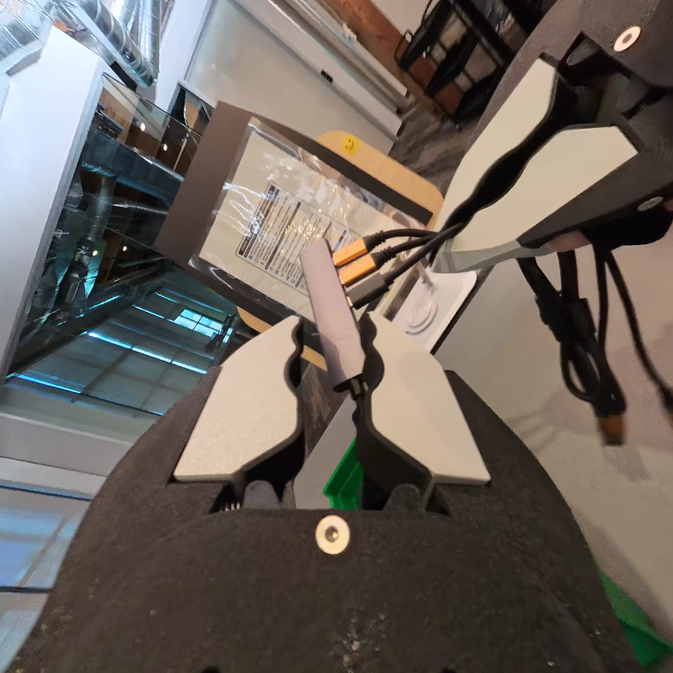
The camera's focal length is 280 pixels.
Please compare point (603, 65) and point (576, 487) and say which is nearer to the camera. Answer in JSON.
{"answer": "point (603, 65)"}

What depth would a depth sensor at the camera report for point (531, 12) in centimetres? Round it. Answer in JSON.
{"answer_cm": 174}

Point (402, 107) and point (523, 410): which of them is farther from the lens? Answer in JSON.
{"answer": "point (402, 107)"}

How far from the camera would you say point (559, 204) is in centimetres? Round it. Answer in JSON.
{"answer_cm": 11}

